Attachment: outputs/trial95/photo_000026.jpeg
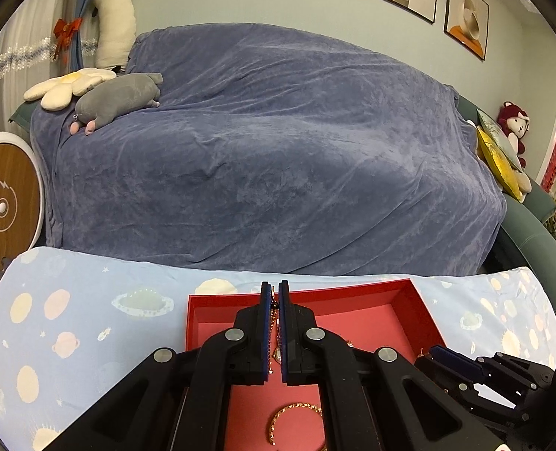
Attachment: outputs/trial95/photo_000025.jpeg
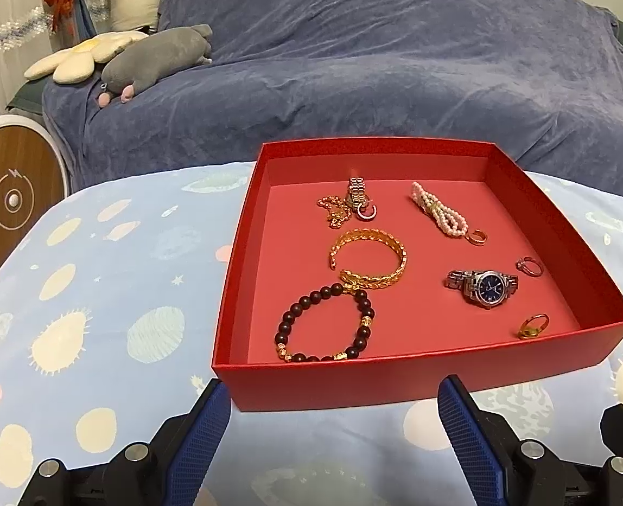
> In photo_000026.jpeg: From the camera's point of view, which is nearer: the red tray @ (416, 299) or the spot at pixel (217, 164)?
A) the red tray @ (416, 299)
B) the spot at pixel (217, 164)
A
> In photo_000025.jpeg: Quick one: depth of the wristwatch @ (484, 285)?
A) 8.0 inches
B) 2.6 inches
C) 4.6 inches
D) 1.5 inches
A
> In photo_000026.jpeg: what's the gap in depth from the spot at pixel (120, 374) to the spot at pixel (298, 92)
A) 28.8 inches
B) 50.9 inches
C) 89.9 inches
A
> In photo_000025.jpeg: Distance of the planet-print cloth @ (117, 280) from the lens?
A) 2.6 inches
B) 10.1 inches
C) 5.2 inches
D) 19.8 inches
B
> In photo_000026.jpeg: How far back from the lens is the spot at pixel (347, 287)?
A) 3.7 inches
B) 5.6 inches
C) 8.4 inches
C
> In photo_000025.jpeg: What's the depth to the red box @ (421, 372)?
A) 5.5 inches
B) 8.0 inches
A
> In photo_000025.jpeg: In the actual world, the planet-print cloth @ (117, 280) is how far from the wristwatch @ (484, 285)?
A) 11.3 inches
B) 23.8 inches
A
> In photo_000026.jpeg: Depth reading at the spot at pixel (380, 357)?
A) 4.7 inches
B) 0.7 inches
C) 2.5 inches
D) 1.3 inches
C
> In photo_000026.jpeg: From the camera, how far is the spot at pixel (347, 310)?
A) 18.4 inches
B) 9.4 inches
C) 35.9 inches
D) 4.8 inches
B
